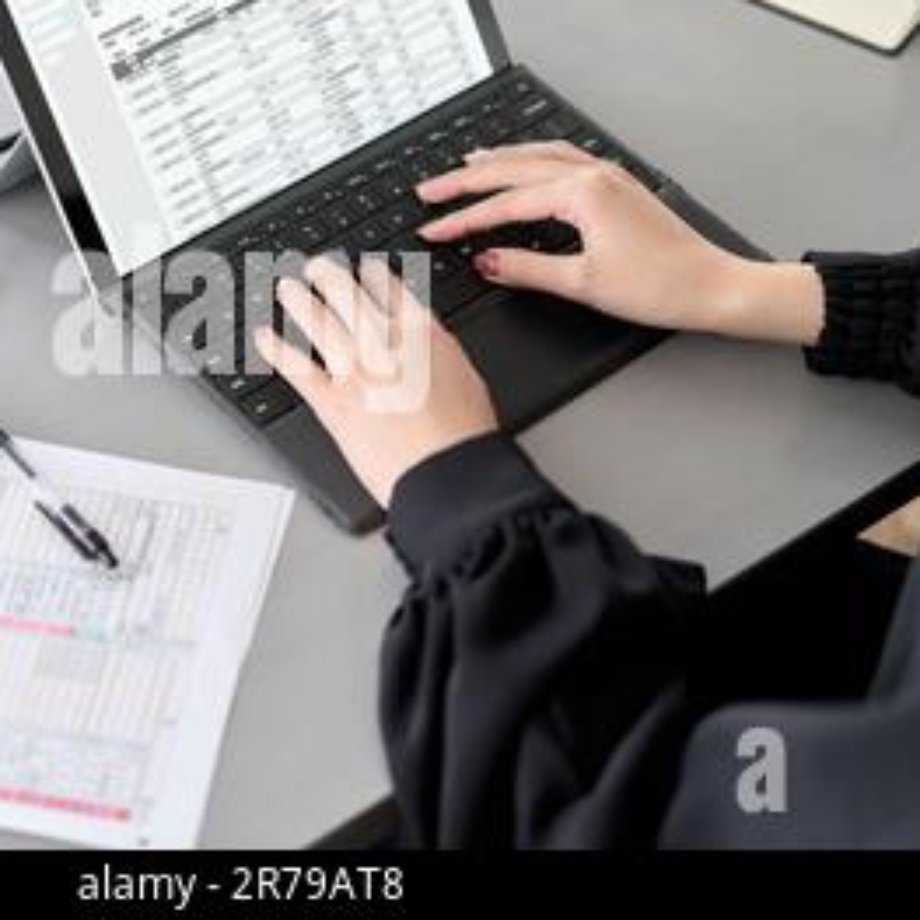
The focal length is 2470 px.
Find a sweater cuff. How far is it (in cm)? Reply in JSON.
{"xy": [463, 501], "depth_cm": 106.6}
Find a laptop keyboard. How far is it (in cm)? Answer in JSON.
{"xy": [383, 225], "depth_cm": 119.7}
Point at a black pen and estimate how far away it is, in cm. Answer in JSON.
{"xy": [33, 480], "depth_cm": 111.7}
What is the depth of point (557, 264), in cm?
115.9
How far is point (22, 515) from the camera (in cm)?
110.4
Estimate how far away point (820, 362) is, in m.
1.148
